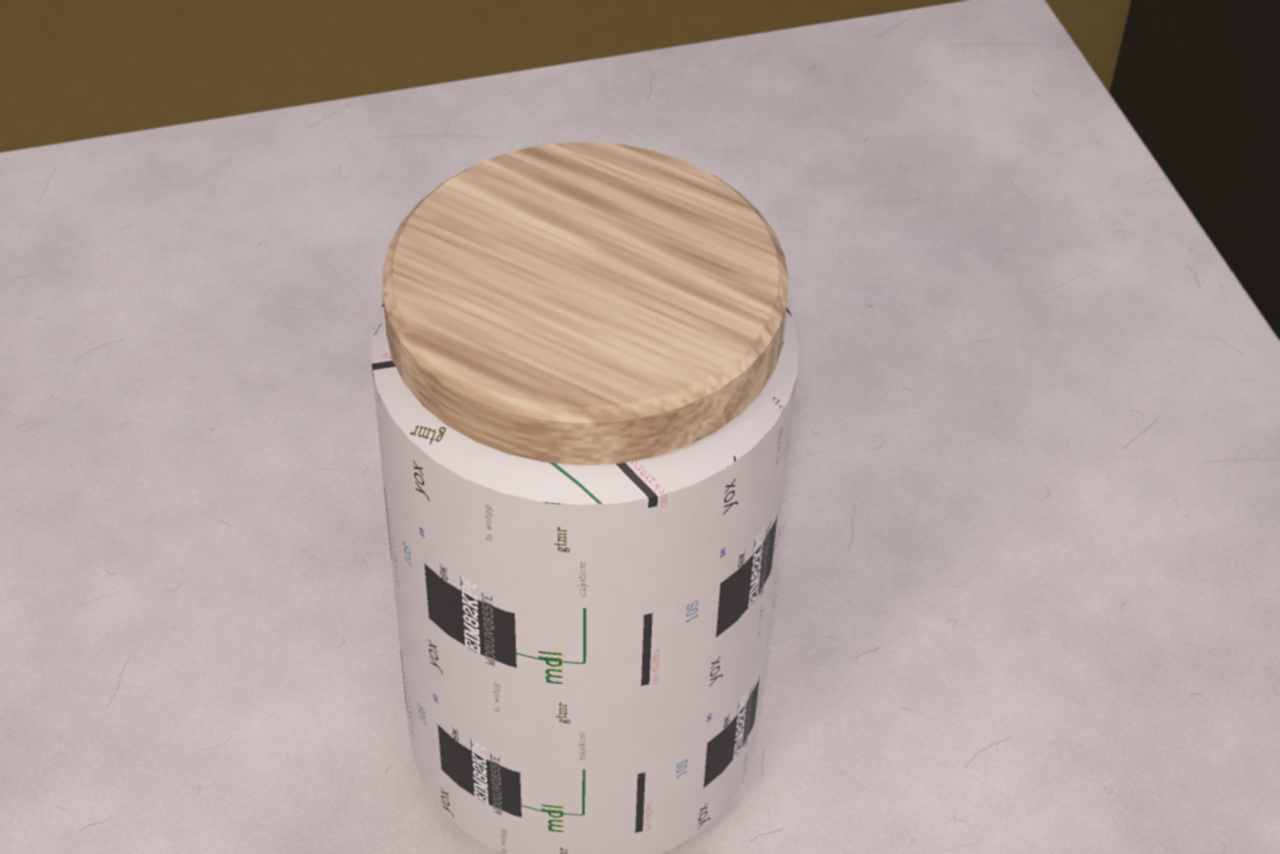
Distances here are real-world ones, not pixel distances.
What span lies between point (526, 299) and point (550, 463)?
3.1cm

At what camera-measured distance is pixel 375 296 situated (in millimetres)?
599

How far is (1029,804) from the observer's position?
0.489 m

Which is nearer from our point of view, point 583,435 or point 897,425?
point 583,435

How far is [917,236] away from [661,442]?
26.7cm

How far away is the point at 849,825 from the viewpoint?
0.484 meters

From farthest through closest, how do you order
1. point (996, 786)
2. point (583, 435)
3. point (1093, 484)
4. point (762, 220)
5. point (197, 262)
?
point (197, 262) → point (1093, 484) → point (996, 786) → point (762, 220) → point (583, 435)

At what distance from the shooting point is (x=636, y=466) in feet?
1.237

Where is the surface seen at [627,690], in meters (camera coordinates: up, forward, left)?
(-0.053, 0.420, 0.002)

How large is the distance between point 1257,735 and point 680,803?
0.146m

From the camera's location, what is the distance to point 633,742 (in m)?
0.434

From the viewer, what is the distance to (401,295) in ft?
1.256

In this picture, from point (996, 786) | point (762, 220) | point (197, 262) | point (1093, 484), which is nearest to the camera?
point (762, 220)

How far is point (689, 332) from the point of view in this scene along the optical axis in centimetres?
37.8

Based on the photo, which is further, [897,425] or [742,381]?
[897,425]

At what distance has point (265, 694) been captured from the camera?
1.658 ft

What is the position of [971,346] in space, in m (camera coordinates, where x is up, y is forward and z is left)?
(0.023, 0.591, -0.093)

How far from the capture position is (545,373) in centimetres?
37.0

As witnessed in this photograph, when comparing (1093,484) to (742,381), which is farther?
(1093,484)

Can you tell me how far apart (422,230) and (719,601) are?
0.304 feet

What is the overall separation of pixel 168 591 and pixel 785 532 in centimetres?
15.7

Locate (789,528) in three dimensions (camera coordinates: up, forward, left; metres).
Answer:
(-0.026, 0.544, -0.039)

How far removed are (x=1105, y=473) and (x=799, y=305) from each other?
0.328 feet
